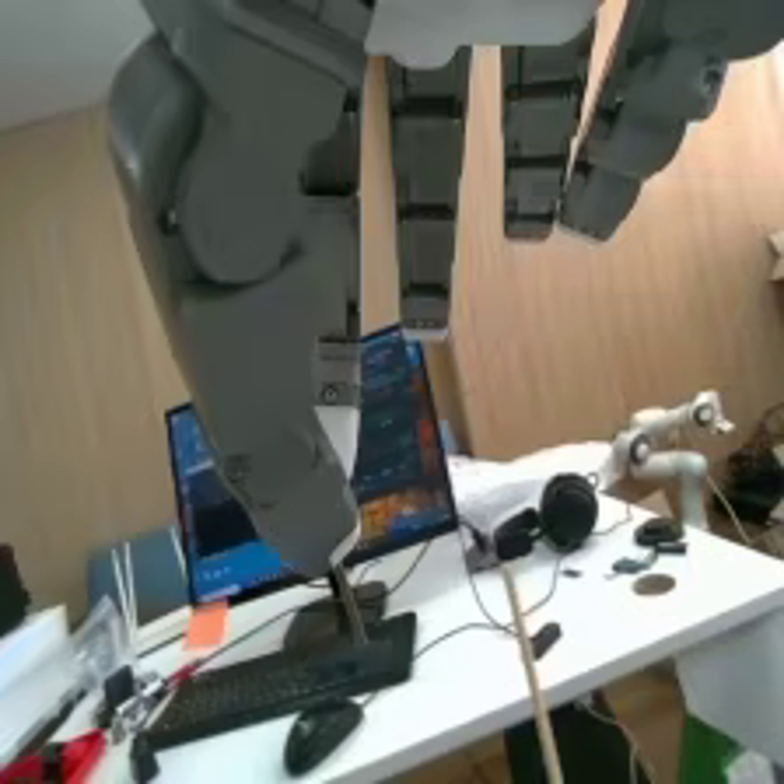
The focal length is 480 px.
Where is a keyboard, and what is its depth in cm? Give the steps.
Position in the image: (260, 691)
Opposite edges: (156, 721), (411, 646)
Span in pixels = √((411 − 156)² + (721 − 646)²) = 266 px
Actual span ≈ 42.9 cm
Distance = focal length × actual span ÷ span in pixels = 480 × 42.9 ÷ 266 = 77.4 cm
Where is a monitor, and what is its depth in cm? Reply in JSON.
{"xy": [400, 481], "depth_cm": 93.5}
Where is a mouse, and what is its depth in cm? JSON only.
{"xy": [320, 729], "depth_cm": 59.5}
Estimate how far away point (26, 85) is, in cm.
244.2
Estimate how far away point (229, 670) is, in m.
0.863
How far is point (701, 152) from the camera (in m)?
2.682
